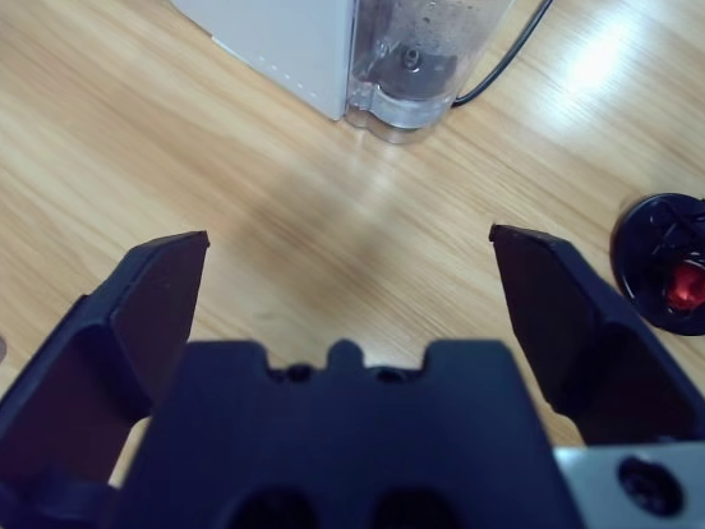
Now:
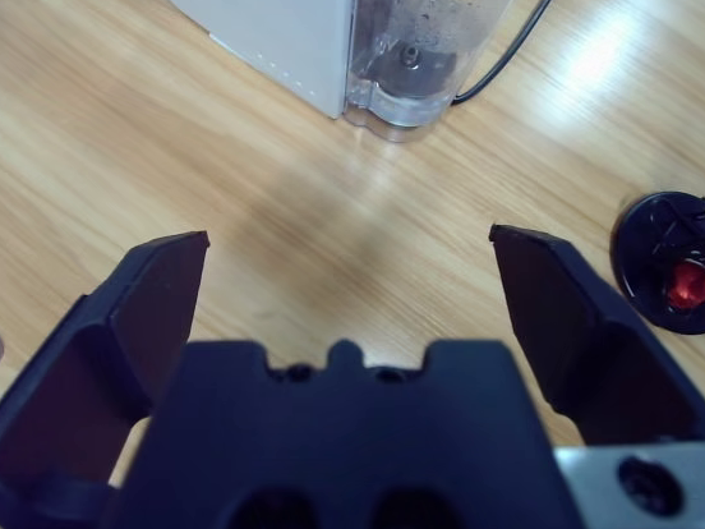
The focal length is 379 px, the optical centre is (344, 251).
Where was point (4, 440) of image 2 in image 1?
on the gripper
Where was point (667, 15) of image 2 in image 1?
[666, 18]
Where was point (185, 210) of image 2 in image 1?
[187, 211]
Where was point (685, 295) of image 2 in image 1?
[684, 296]
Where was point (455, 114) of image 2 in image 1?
[455, 116]
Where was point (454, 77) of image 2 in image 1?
[454, 79]
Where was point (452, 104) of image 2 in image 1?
[453, 106]
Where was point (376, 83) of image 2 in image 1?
[377, 86]
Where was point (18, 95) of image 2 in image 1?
[22, 97]
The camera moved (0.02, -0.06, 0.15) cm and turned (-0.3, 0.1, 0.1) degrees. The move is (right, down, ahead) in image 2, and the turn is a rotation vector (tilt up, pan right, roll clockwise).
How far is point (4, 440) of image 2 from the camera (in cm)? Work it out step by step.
Match in image 1: it moves with the camera, so can't triangulate
Estimated depth ≈ 5.2 cm
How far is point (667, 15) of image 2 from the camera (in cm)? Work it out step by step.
Match in image 1: (666, 18)
Lens distortion: too large to triangulate
Estimated depth ≈ 33.5 cm
